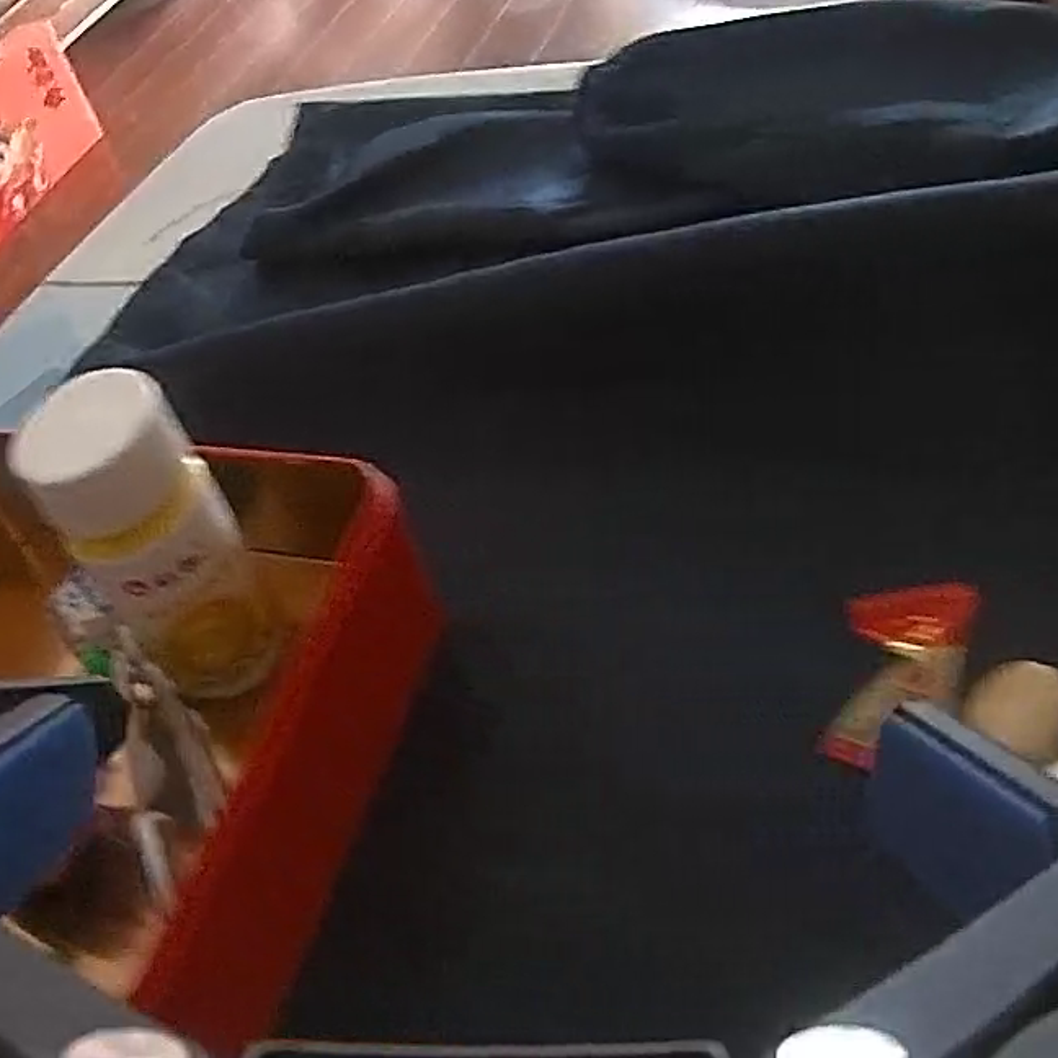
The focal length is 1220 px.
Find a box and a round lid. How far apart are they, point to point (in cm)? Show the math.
Box: at (10, 121), depth: about 224.4 cm
Round lid: at (102, 453), depth: about 30.4 cm
Offset in the image plane: about 107.2 cm
Depth offset = 224.4 - 30.4 = 194.0 cm
Straight-line distance = sqrt(offset in the image plane^2 + depth offset^2) = sqrt(107.2^2 + 194.0^2) = 221.6 cm
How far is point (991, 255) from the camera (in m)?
0.38
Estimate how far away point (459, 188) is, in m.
0.55
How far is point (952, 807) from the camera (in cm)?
10.7
